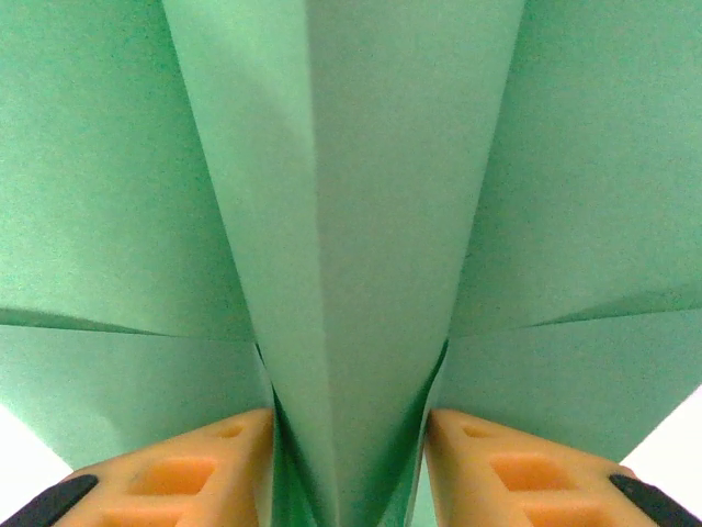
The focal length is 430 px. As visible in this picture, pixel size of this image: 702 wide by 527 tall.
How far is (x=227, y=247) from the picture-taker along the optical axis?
7.5 cm

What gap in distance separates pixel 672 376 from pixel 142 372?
4.00 inches

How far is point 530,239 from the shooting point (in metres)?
0.07

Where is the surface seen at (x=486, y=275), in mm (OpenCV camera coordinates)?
(24, 1, 77)

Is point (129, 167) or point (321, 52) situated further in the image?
point (129, 167)

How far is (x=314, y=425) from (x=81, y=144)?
0.06m

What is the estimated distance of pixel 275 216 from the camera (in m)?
0.06

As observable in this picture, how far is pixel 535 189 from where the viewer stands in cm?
7.0

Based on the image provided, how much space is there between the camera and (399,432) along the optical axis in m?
0.08

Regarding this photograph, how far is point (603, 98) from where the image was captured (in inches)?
2.48

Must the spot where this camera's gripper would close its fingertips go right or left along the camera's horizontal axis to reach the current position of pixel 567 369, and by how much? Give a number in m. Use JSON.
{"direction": "right", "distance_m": 0.041}

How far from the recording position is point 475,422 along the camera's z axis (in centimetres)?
8.3

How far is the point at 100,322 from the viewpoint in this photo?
75 mm

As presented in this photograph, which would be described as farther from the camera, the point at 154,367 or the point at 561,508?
the point at 154,367

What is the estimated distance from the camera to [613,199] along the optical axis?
0.07 m

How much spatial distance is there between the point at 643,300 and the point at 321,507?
0.247 feet

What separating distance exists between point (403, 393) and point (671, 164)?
58 mm

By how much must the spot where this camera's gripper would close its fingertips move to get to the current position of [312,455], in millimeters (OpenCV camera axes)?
(-8, 0, -13)

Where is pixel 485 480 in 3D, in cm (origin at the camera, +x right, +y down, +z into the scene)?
(2.0, 3.1, 6.3)

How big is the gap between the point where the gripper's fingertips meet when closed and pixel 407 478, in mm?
16

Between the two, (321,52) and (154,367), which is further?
(154,367)

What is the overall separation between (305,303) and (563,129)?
0.05m

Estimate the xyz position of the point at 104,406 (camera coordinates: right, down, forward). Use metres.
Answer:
(-0.045, 0.025, 0.079)
